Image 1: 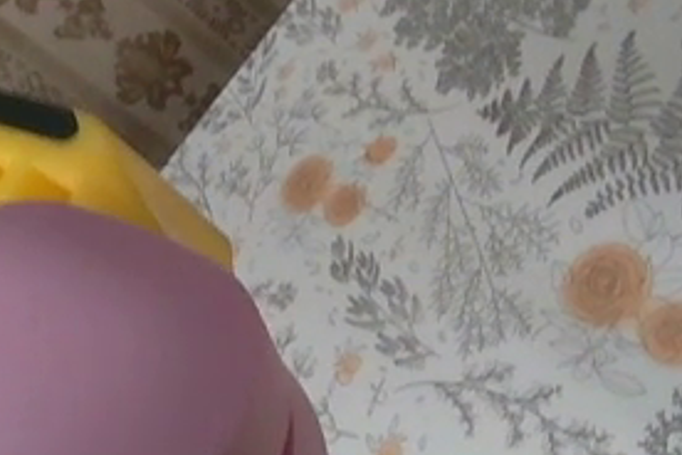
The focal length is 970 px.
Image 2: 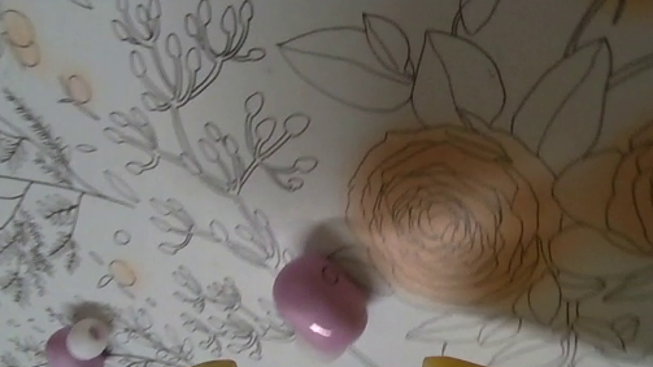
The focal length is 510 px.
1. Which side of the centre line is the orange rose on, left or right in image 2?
right
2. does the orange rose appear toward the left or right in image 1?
right
